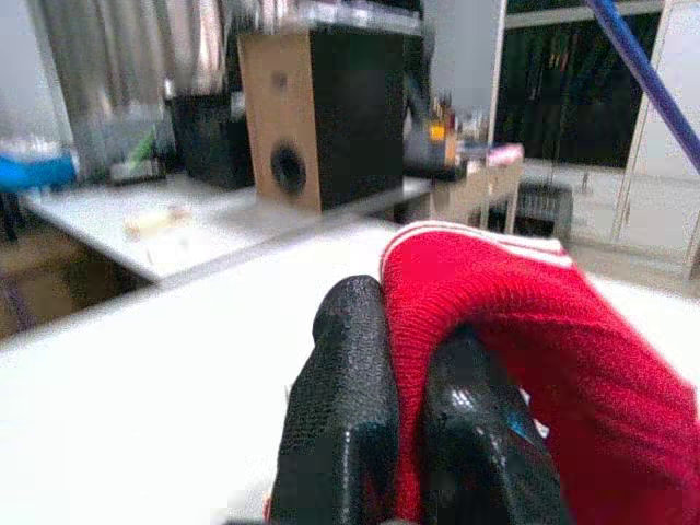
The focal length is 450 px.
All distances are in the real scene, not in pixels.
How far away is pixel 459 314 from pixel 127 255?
2.889ft

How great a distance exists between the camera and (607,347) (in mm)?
71

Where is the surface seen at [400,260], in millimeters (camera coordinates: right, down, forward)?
(9, 0, 88)

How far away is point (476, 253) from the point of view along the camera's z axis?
8.2 cm

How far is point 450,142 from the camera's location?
4.050 ft

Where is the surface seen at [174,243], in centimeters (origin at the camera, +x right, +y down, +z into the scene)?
(-35.3, -3.8, 86.9)

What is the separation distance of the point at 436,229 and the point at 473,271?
0.025 metres

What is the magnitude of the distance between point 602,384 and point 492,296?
2.4cm

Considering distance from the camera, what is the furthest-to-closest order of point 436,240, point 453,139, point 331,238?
point 453,139 > point 331,238 > point 436,240

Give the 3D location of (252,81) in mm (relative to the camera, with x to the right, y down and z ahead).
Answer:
(-217, -384, 936)

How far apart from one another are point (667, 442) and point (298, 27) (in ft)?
2.930

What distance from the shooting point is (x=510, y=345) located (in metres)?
0.075

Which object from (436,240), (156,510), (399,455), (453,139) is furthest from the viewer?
(453,139)

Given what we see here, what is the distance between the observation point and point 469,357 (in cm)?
6.5

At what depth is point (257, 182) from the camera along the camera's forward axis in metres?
1.059

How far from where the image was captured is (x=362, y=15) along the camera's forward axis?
40.82 inches

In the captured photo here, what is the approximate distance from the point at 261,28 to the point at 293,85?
0.454 ft

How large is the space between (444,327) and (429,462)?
19mm

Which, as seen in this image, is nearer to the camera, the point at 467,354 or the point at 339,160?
the point at 467,354

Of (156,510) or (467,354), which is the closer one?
(467,354)

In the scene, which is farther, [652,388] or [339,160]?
[339,160]

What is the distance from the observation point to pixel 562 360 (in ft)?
0.240

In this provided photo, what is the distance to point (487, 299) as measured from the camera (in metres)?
0.069
